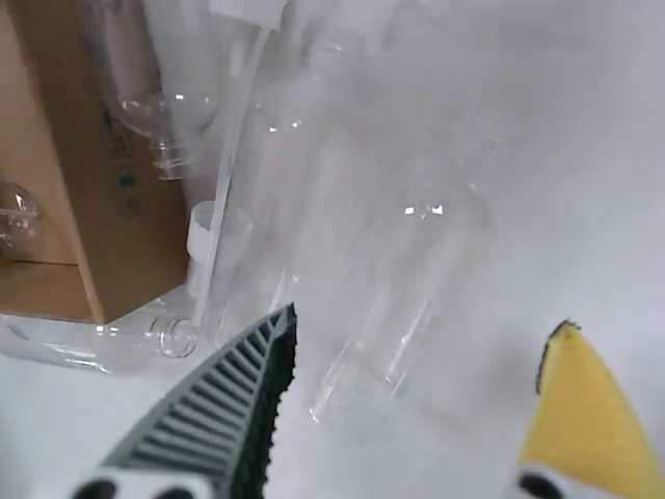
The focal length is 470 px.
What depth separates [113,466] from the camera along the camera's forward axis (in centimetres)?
7.7

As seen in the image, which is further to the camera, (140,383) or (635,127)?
(140,383)

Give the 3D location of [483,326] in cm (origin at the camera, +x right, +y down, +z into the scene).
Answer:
(5.4, 2.8, 16.9)

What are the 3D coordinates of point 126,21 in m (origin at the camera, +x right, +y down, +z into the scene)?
(-0.078, -0.085, 0.176)

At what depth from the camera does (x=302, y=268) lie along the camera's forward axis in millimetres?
196

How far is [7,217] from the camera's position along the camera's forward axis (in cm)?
25.6

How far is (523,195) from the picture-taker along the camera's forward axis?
15.2 centimetres

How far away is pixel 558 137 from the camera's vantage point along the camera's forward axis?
143mm

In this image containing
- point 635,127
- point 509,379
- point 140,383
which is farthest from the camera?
point 140,383

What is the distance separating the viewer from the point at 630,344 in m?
0.149

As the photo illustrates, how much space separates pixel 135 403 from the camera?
0.269 meters

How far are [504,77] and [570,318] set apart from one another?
8.1cm

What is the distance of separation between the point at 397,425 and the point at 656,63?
155 millimetres

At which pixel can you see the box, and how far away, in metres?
(104, 209), 0.172 metres

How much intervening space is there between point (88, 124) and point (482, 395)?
6.77 inches

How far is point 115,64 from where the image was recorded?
172 mm

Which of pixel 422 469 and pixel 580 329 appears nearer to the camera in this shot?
pixel 580 329

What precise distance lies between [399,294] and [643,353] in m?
0.081
